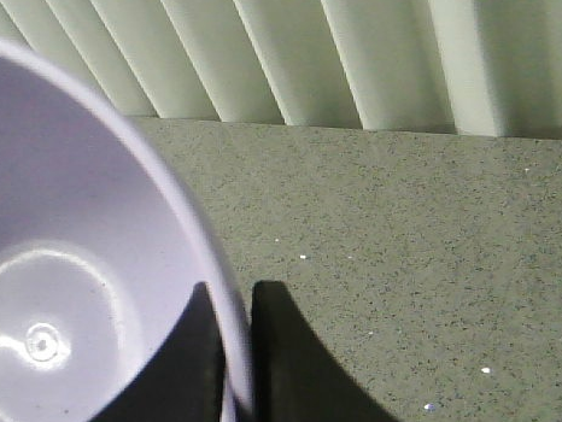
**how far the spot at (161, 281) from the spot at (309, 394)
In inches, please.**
3.7 in

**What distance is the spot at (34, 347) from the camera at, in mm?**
184 mm

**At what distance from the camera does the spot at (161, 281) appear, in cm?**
16.7 cm

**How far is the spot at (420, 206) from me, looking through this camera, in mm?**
677 mm

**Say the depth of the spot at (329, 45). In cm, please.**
78.4 cm

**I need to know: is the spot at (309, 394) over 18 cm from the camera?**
no

